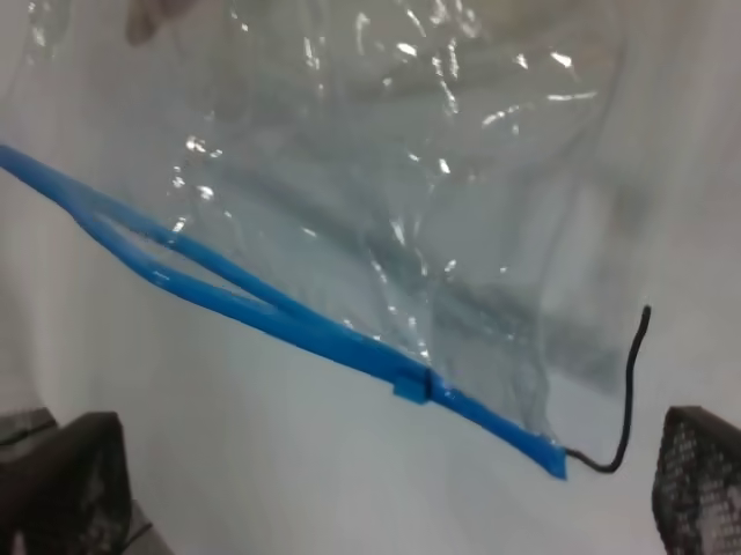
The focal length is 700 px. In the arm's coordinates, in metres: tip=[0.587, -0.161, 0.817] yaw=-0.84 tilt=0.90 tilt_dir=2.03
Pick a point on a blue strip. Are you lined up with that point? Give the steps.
Blue strip: at (389, 364)
Where the gripper would land, going straight down: (637, 362)
Error right in the picture ≈ -0.062 m
Error up in the picture ≈ -0.011 m
Picture right, in the arm's axes = (cos(yaw), sin(yaw)) = (cos(-0.84), sin(-0.84)) = (0.667, -0.745)
Picture up, in the arm's axes = (-sin(yaw), cos(yaw)) = (0.745, 0.667)
Move = error right * picture right + error up * picture up = -0.062 * (0.667, -0.745) + (-0.011) * (0.745, 0.667) = (-0.050, 0.039) m
New position = tip + move = (0.587, -0.161) + (-0.050, 0.039) = (0.537, -0.122) m
Distance to move = sqrt((-0.050)^2 + 0.039^2) = 0.063 m
Lined up (within 0.02 m)? 0.063 >= 0.02, so no
